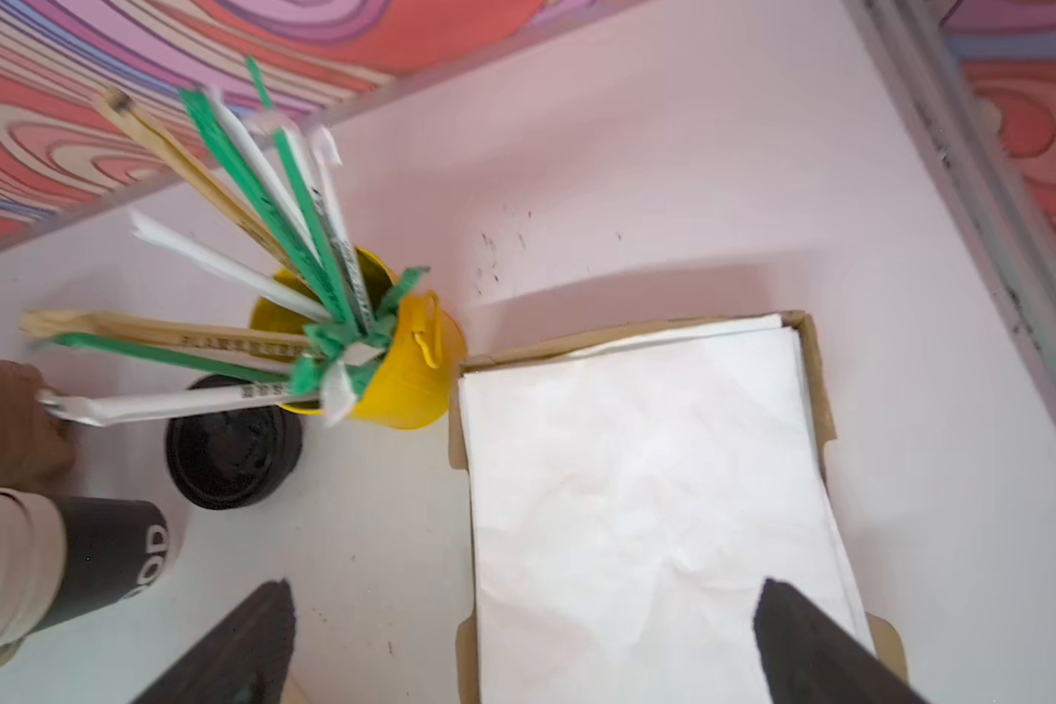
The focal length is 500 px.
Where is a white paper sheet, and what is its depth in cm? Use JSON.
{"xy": [648, 493], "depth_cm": 29.3}
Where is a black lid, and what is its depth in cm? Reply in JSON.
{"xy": [230, 452], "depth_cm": 38.0}
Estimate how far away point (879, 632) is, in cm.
25.0
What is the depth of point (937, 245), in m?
0.327
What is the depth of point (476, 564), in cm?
31.3
